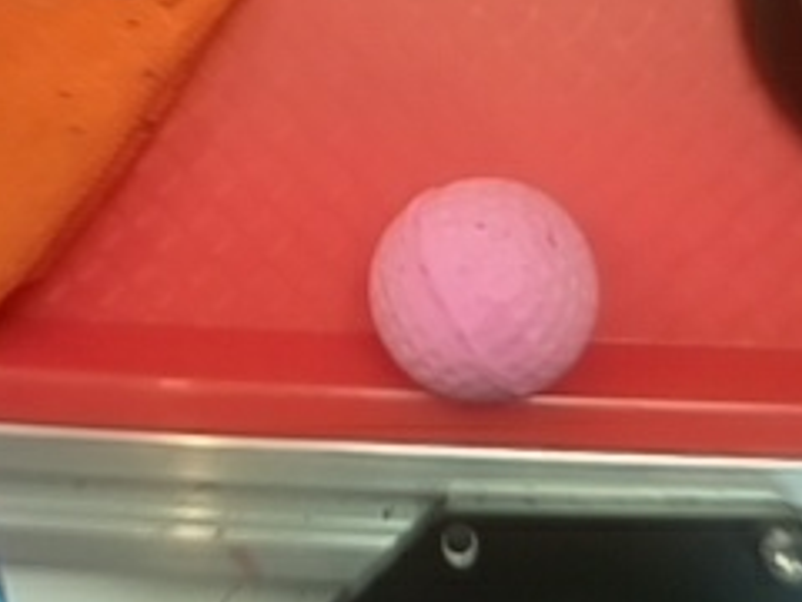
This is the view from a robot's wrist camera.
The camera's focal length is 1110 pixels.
Not the length, the width: how wide is the ball? (Unit: inches) Use a full sentence. For the ball, the width is 1.5 in.
